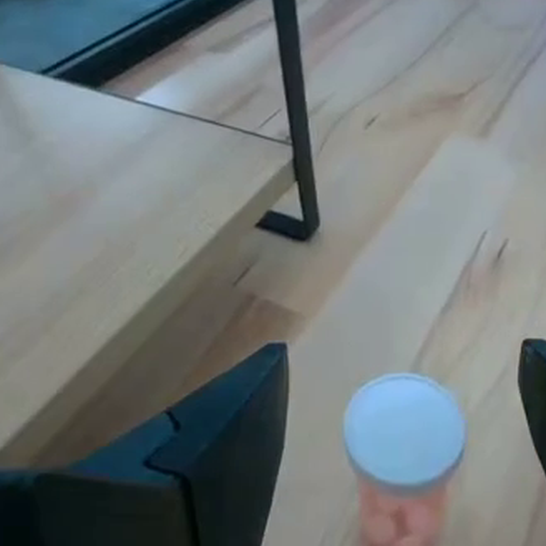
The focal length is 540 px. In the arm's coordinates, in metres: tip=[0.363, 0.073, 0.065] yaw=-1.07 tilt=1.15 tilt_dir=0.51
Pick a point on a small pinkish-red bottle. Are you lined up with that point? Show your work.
Small pinkish-red bottle: at (402, 487)
Going straight down, the gripper lands at: (400, 402)
Error right in the picture ≈ -0.001 m
Error up in the picture ≈ -0.018 m
Picture right, in the arm's axes = (cos(yaw), sin(yaw)) = (cos(-1.07), sin(-1.07)) = (0.480, -0.877)
Picture up, in the arm's axes = (-sin(yaw), cos(yaw)) = (0.877, 0.480)
Move = error right * picture right + error up * picture up = -0.001 * (0.480, -0.877) + (-0.018) * (0.877, 0.480) = (-0.016, -0.008) m
New position = tip + move = (0.363, 0.073) + (-0.016, -0.008) = (0.347, 0.065) m
Distance to move = sqrt((-0.016)^2 + (-0.008)^2) = 0.018 m
Lined up (within 0.02 m)? 0.018 < 0.02, so yes
